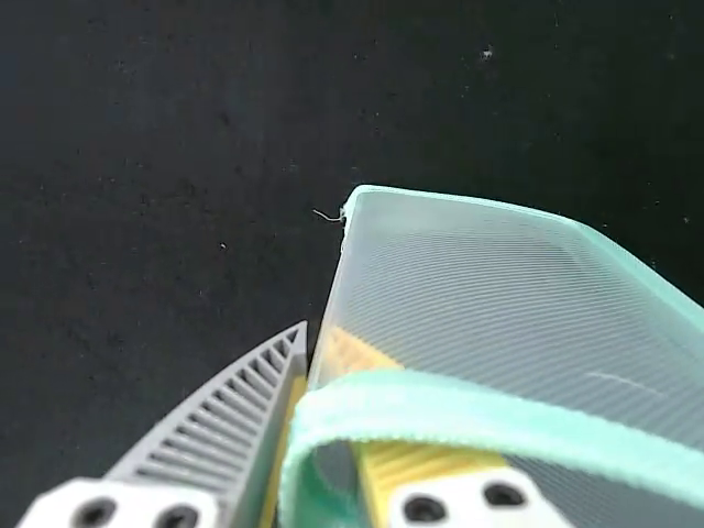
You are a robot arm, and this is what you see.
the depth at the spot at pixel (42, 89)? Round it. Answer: 29 cm from the camera.
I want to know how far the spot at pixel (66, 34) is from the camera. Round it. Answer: Close to 29 cm.
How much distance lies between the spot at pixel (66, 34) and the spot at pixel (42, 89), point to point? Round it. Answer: About 4 cm apart.
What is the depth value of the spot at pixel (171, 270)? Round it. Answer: The spot at pixel (171, 270) sits about 27 cm away.
